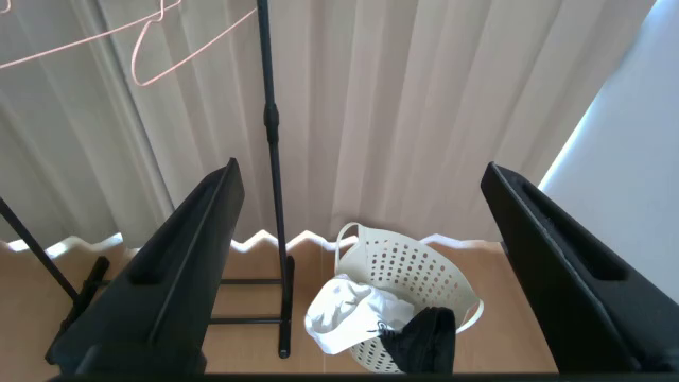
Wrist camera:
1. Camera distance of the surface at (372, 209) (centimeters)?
about 141.1 cm
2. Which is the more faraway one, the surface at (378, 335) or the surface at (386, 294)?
the surface at (386, 294)
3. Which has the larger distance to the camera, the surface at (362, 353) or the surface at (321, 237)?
the surface at (321, 237)
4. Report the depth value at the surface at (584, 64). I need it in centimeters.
about 98.4 cm
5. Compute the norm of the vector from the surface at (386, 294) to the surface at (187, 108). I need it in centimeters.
about 97.2 cm
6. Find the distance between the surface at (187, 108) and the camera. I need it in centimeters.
about 107.0 cm
